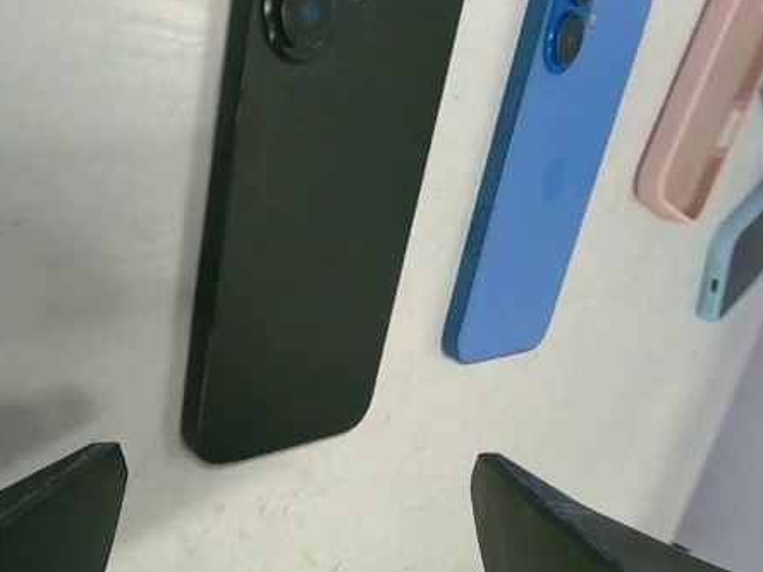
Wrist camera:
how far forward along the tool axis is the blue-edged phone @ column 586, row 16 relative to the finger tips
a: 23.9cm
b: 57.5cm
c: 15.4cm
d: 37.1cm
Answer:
c
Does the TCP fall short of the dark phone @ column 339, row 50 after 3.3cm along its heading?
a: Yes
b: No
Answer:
a
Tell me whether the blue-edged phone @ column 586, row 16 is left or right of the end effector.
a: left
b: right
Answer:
b
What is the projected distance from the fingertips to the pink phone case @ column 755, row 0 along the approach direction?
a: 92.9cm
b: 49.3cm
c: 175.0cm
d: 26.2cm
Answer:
d
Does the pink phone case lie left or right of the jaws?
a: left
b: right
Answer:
b
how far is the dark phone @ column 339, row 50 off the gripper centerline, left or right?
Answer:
0.9cm to the right
